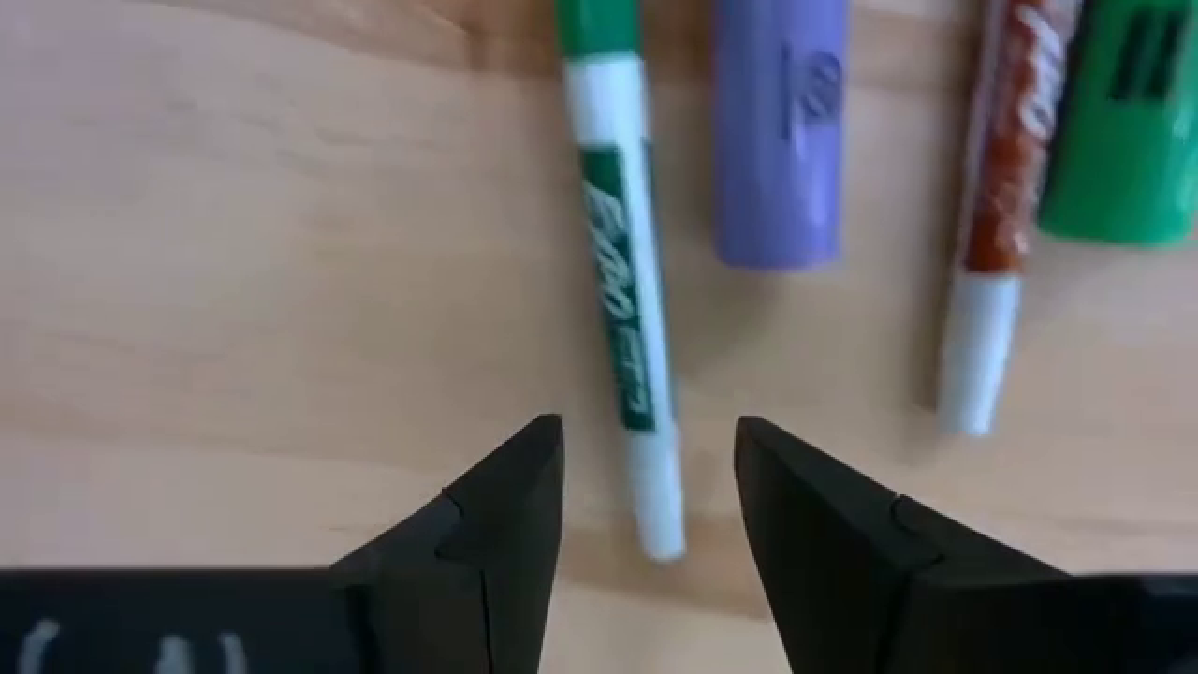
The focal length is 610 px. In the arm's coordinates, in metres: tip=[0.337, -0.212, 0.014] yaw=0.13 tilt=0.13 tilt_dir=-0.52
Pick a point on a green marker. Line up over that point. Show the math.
Green marker: at (1124, 122)
Spot straight below the gripper: (657, 442)
Offset right in the image ≈ 0.066 m
Offset up in the image ≈ 0.055 m
Image right, in the arm's axes = (cos(yaw), sin(yaw)) = (cos(0.13), sin(0.13)) = (0.992, 0.130)
Image up, in the arm's axes = (-sin(yaw), cos(yaw)) = (-0.130, 0.992)
Move = offset right × image right + offset up × image up = 0.066 × (0.992, 0.130) + 0.055 × (-0.130, 0.992) = (0.058, 0.063) m
New position = tip + move = (0.337, -0.212) + (0.058, 0.063) = (0.395, -0.149) m
Distance to move = √(0.058² + 0.063²) = 0.086 m
Lined up to begin with (within 0.02 m)? 0.086 ≥ 0.02, so no
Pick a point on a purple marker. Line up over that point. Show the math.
Purple marker: at (777, 130)
Spot straight below the gripper: (657, 442)
Offset right in the image ≈ 0.015 m
Offset up in the image ≈ 0.054 m
Image right, in the arm's axes = (cos(yaw), sin(yaw)) = (cos(0.13), sin(0.13)) = (0.992, 0.130)
Image up, in the arm's axes = (-sin(yaw), cos(yaw)) = (-0.130, 0.992)
Move = offset right × image right + offset up × image up = 0.015 × (0.992, 0.130) + 0.054 × (-0.130, 0.992) = (0.008, 0.056) m
New position = tip + move = (0.337, -0.212) + (0.008, 0.056) = (0.345, -0.156) m
Distance to move = √(0.008² + 0.056²) = 0.057 m
Lined up to begin with (within 0.02 m)? 0.057 ≥ 0.02, so no
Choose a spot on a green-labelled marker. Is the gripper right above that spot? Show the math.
Green-labelled marker: at (624, 298)
Spot straight below the gripper: (657, 442)
Offset right in the image ≈ -0.005 m
Offset up in the image ≈ 0.028 m
Image right, in the arm's axes = (cos(yaw), sin(yaw)) = (cos(0.13), sin(0.13)) = (0.992, 0.130)
Image up, in the arm's axes = (-sin(yaw), cos(yaw)) = (-0.130, 0.992)
Move = offset right × image right + offset up × image up = -0.005 × (0.992, 0.130) + 0.028 × (-0.130, 0.992) = (-0.009, 0.027) m
New position = tip + move = (0.337, -0.212) + (-0.009, 0.027) = (0.328, -0.185) m
Distance to move = √((-0.009)² + 0.027²) = 0.028 m
Lined up (within 0.02 m)? 0.028 ≥ 0.02, so no
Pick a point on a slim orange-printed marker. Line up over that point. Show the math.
Slim orange-printed marker: at (989, 206)
Spot straight below the gripper: (657, 442)
Offset right in the image ≈ 0.054 m
Offset up in the image ≈ 0.041 m
Image right, in the arm's axes = (cos(yaw), sin(yaw)) = (cos(0.13), sin(0.13)) = (0.992, 0.130)
Image up, in the arm's axes = (-sin(yaw), cos(yaw)) = (-0.130, 0.992)
Move = offset right × image right + offset up × image up = 0.054 × (0.992, 0.130) + 0.041 × (-0.130, 0.992) = (0.048, 0.048) m
New position = tip + move = (0.337, -0.212) + (0.048, 0.048) = (0.385, -0.164) m
Distance to move = √(0.048² + 0.048²) = 0.068 m
Lined up to begin with (within 0.02 m)? 0.068 ≥ 0.02, so no
